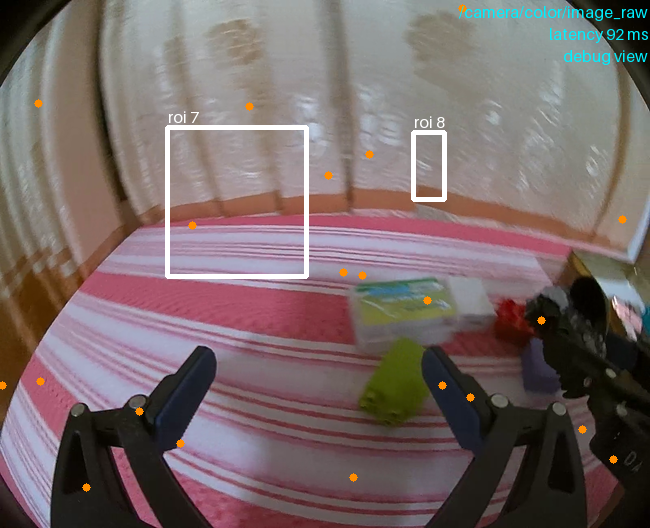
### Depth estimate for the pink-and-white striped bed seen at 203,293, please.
22 centimetres

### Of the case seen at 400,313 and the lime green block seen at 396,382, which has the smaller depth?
the lime green block

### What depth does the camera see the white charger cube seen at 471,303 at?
17 centimetres

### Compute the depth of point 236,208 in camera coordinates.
35 centimetres

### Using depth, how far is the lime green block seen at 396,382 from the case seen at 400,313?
5 centimetres

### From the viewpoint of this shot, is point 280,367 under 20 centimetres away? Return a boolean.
true

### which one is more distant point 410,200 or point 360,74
point 410,200

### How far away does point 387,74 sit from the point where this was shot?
19 centimetres

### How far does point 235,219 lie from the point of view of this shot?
35 centimetres

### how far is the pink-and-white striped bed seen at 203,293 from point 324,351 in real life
13 centimetres

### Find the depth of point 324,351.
17 centimetres

